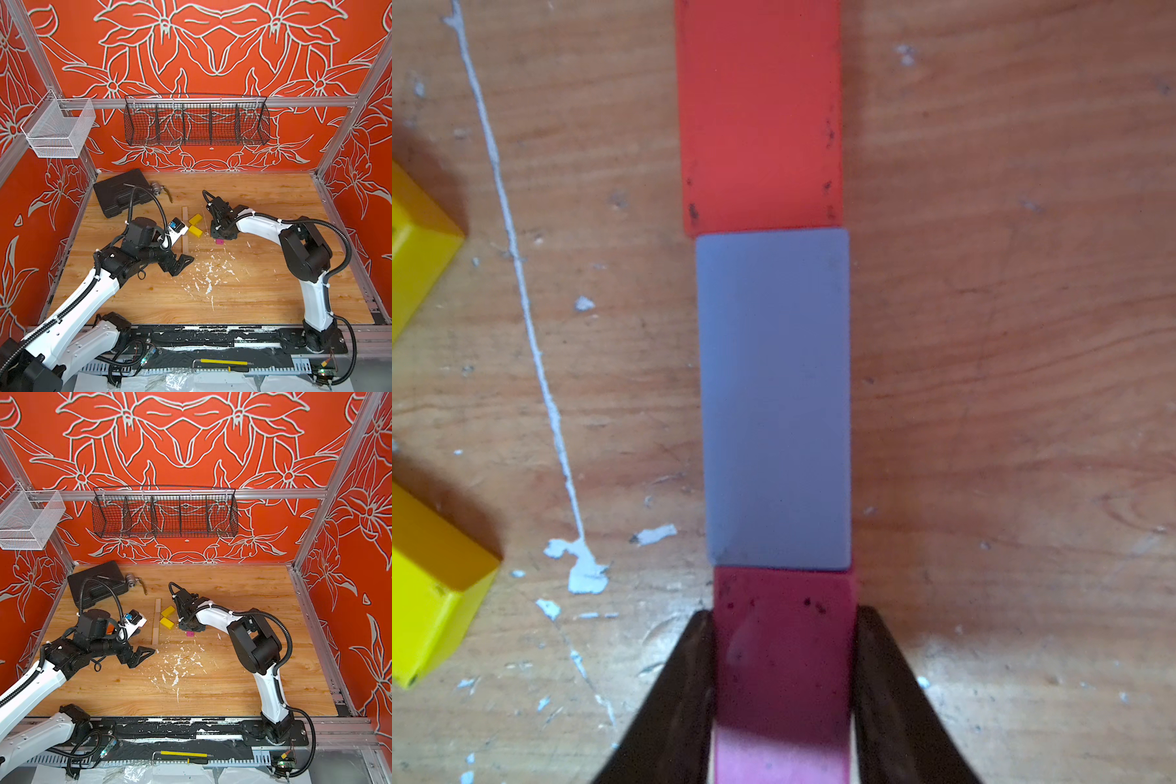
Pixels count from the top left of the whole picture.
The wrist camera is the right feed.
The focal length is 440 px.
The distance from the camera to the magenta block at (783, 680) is 84 millimeters.
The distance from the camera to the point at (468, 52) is 99 millimeters.
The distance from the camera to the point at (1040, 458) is 94 millimeters.
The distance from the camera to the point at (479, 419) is 110 millimeters.
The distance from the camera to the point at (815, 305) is 78 millimeters.
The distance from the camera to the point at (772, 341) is 79 millimeters.
